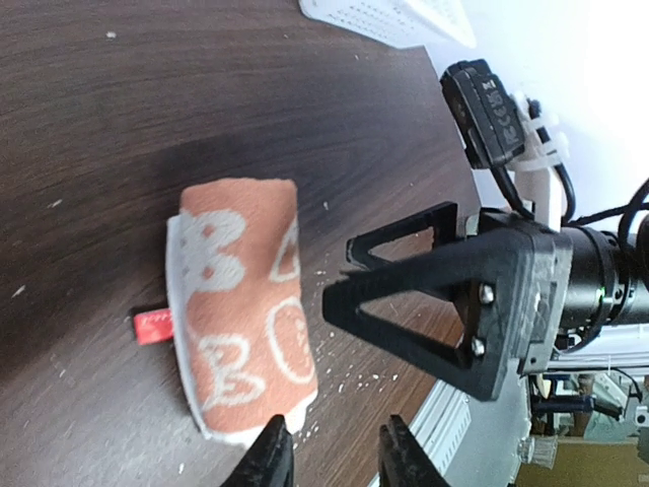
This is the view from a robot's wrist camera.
(1) Sweeping sideways from the photo's centre, which direction gets you to the red tag located at column 154, row 327 before you hit the edge, right or left?
Solution: Left.
(2) Laying a cloth over one half of the frame, left or right, which half leaves the red tag located at column 154, row 327 uncovered?
Solution: Right.
